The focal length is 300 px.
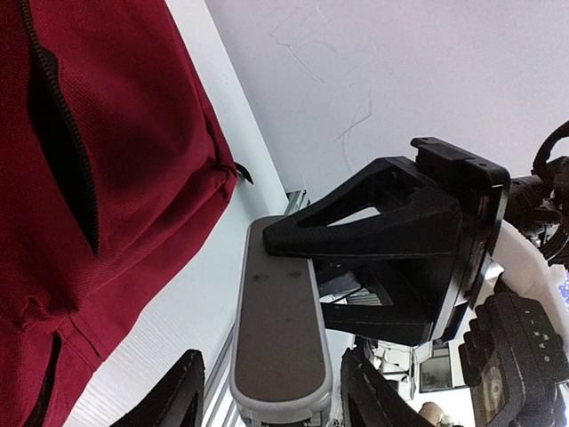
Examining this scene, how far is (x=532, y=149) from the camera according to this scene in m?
0.463

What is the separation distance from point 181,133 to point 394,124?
49.7cm

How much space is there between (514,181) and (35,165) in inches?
9.53

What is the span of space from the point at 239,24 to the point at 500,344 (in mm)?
603

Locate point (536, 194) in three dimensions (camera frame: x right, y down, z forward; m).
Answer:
(0.155, -0.008, 0.135)

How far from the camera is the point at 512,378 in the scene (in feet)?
0.204

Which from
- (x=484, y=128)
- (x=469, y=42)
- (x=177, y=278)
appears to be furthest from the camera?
(x=484, y=128)

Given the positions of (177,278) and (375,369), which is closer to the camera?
(375,369)

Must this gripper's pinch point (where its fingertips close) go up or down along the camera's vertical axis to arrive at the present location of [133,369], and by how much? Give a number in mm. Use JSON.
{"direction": "down", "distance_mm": 102}

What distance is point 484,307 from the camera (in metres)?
0.087

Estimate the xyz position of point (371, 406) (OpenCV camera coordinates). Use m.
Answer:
(0.026, 0.054, 0.068)

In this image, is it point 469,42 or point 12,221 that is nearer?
point 12,221

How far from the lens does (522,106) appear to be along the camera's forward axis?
16.98 inches

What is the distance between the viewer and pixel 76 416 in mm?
168

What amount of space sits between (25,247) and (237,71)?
0.547 metres

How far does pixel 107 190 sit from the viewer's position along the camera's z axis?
112 mm

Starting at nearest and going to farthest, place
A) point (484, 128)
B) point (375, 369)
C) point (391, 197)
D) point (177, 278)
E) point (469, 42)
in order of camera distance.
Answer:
point (375, 369) < point (391, 197) < point (177, 278) < point (469, 42) < point (484, 128)

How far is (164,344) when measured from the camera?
0.919 ft

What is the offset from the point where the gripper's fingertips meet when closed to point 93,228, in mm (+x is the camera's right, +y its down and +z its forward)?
(-65, -45, 0)

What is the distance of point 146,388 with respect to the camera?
24.3 cm

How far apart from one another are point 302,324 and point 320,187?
1.916 ft

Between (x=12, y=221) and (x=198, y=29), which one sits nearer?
(x=12, y=221)

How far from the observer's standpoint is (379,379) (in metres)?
0.072

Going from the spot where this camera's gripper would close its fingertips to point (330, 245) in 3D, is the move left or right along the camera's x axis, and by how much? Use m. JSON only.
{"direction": "right", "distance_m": 0.020}

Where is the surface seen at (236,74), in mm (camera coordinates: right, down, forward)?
(-80, -266, 559)

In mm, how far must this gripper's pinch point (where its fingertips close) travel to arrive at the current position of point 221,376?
301

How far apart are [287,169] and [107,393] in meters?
0.542
